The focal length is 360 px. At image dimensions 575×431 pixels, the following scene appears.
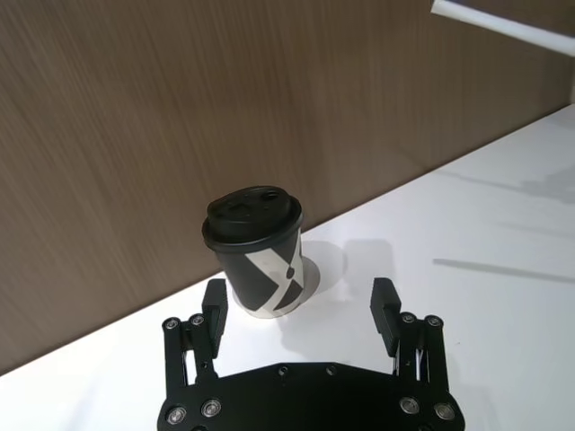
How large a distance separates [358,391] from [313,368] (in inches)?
0.57

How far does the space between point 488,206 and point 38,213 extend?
45.7 centimetres

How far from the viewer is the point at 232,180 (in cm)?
37.1

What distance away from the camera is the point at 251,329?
0.320 m

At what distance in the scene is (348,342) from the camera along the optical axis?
284 millimetres

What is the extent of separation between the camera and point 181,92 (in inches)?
12.53

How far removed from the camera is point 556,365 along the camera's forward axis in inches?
9.07

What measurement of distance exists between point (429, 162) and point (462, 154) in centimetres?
7.1

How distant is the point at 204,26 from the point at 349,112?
0.597 feet

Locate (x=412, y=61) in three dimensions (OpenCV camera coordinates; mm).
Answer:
(151, -191, 425)

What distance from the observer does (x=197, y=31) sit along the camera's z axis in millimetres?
307

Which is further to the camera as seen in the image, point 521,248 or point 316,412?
point 521,248

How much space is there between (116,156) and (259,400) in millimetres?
279

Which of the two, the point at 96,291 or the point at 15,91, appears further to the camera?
the point at 96,291

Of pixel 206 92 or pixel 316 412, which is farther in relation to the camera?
pixel 206 92

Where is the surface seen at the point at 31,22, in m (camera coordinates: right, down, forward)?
(-0.186, -0.143, 0.255)

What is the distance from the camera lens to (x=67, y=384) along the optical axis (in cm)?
31.1

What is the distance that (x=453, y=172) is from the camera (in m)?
0.490

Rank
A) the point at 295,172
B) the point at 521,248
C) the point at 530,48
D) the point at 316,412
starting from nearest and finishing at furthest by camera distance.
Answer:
1. the point at 316,412
2. the point at 521,248
3. the point at 295,172
4. the point at 530,48

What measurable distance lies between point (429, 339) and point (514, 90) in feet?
1.814

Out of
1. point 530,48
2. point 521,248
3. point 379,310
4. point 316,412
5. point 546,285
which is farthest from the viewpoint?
point 530,48

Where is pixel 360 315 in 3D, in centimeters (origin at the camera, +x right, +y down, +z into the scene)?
(6.3, 8.3, 30.5)

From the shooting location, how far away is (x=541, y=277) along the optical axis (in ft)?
0.975
